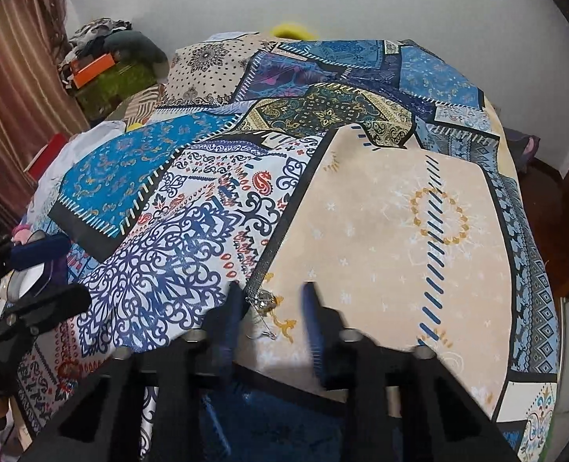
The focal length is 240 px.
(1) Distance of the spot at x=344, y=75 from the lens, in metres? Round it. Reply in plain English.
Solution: The distance from the camera to the spot at x=344, y=75 is 0.44 metres.
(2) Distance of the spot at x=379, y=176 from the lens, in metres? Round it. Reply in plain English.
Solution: The distance from the camera to the spot at x=379, y=176 is 0.18 metres.
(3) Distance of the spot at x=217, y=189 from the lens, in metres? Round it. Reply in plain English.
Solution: The distance from the camera to the spot at x=217, y=189 is 0.15 metres.
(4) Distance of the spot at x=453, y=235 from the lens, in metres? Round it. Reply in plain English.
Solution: The distance from the camera to the spot at x=453, y=235 is 0.15 metres.
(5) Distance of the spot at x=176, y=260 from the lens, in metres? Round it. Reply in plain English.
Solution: The distance from the camera to the spot at x=176, y=260 is 0.13 metres.
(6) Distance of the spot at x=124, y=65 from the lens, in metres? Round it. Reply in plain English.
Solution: The distance from the camera to the spot at x=124, y=65 is 1.02 metres.
